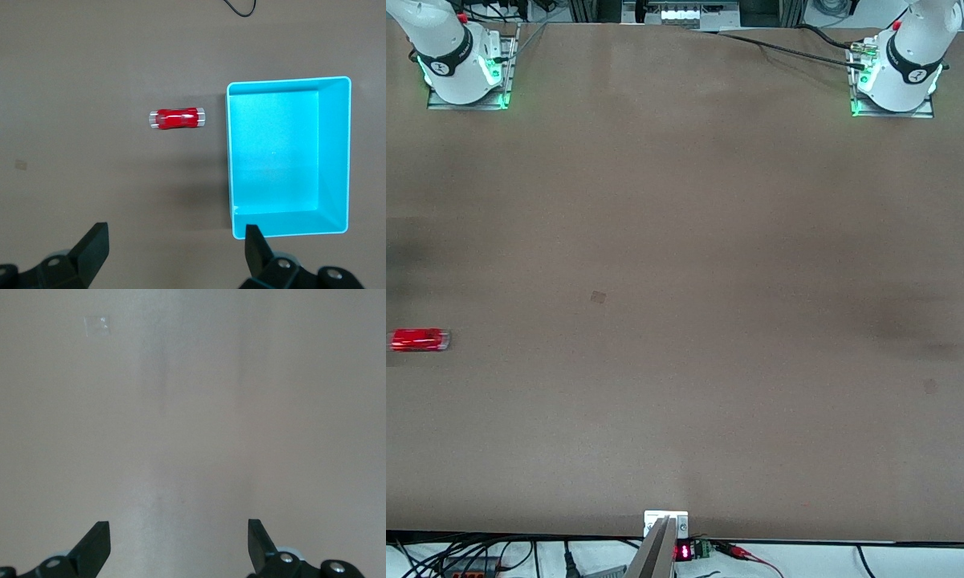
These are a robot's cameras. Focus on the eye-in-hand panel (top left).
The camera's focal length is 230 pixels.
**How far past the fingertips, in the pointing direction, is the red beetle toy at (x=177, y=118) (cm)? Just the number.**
35.9

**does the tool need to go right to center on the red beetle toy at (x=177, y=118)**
No.

